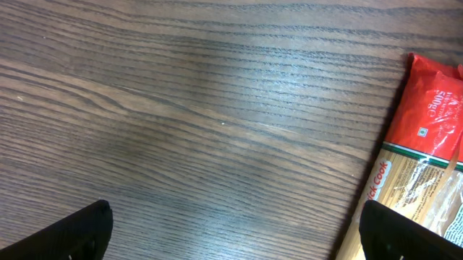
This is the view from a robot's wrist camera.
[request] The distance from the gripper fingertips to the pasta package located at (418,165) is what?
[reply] roughly 150 millimetres
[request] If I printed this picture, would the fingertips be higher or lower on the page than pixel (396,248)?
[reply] higher
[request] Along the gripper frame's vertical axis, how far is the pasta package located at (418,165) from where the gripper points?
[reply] down by 22 millimetres
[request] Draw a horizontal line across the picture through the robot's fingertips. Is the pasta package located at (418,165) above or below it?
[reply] above
